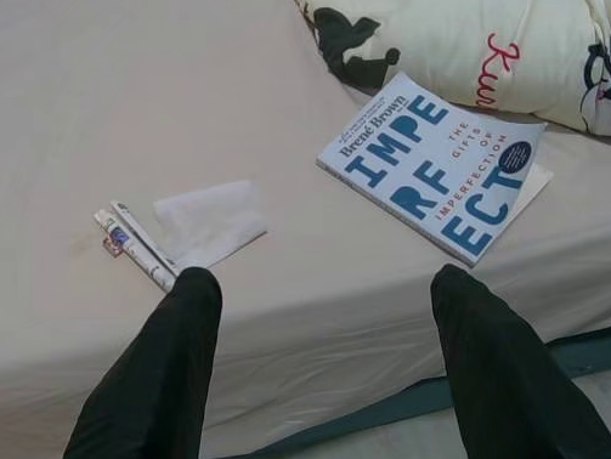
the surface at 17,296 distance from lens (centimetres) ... 44
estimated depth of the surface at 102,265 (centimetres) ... 45
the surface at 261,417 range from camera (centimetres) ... 53
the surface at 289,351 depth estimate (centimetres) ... 45
